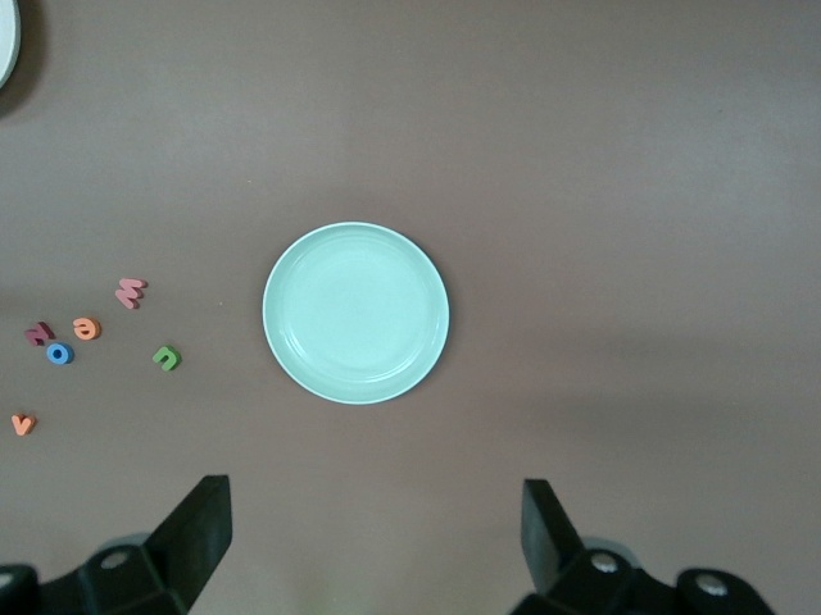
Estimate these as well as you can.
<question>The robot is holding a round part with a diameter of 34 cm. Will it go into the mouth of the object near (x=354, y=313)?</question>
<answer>No</answer>
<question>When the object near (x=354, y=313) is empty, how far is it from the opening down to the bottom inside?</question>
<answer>2 cm</answer>
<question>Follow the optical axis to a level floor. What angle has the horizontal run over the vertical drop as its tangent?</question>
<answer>12°</answer>
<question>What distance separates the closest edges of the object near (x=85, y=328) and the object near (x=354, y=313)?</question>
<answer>20 cm</answer>
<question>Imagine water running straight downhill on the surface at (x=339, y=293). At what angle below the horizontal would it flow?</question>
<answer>1°</answer>
